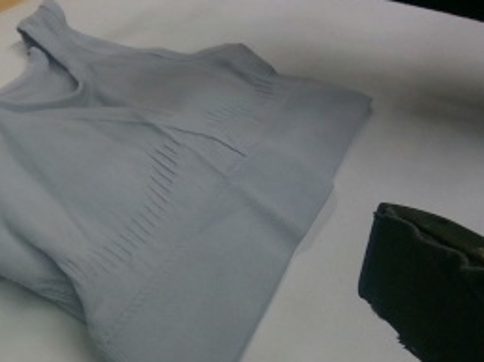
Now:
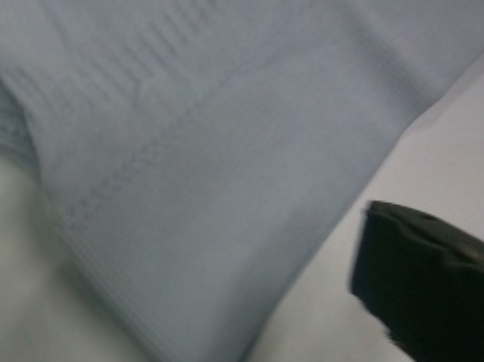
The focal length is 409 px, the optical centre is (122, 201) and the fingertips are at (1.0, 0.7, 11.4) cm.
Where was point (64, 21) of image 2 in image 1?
[85, 225]
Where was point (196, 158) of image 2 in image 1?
[169, 291]
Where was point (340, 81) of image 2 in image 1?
[246, 232]
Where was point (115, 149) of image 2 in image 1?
[124, 294]
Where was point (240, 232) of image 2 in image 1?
[203, 332]
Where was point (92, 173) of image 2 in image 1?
[114, 310]
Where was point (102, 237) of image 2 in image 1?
[122, 346]
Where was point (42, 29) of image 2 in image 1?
[74, 233]
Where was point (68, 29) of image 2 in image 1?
[87, 229]
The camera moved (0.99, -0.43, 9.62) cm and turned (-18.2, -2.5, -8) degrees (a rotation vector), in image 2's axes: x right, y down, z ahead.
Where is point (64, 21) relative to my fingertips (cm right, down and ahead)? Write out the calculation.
Match in image 1: (85, 225)
Lens distortion: small
Without the rotation = (85, 225) rotated by (18.2, 2.5, 8) degrees = (108, 89)
Parallax in y = 89 - 21 = 68 px
Pixels from centre = 89 - 201 = -112 px
Depth = (focal length × move down - pixels from centre × move ahead) / parallax = (409 × (-0.43) - (-112) × 9.62) / 68 = (-175.87 - (-1077.44)) / 68 = 901.57 / 68 = 13.3 cm
Right of the camera = (x - centre x) × depth / focal length = (64 - 122) × 13.3 / 409 = -1.9 cm
Down from the camera = (y - centre y) × depth / focal length = (21 - 201) × 13.3 / 409 = -5.9 cm
Offset = (right, down, depth) - fingertips = (-1.9, -5.9, 13.3) - (1.0, 0.7, 11.4) = (-2.9, -6.6, 1.9) cm
If I closed now, would that point be between the fingertips? no
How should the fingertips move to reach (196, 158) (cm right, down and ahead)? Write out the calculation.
Match in image 1: (169, 291)
Lens distortion: small, but there's too little parallax to triangulate reliably
Depth by eye ≈ 13.4 cm
Right of the camera = (x - centre x) × depth / focal length = (196 - 122) × 13.4 / 409 = 2.4 cm
Down from the camera = (y - centre y) × depth / focal length = (158 - 201) × 13.4 / 409 = -1.4 cm
Offset = (right, down, depth) - fingertips = (2.4, -1.4, 13.4) - (1.0, 0.7, 11.4) = (1.4, -2.1, 2.0) cm
If I closed now, would that point be between the fingertips? no
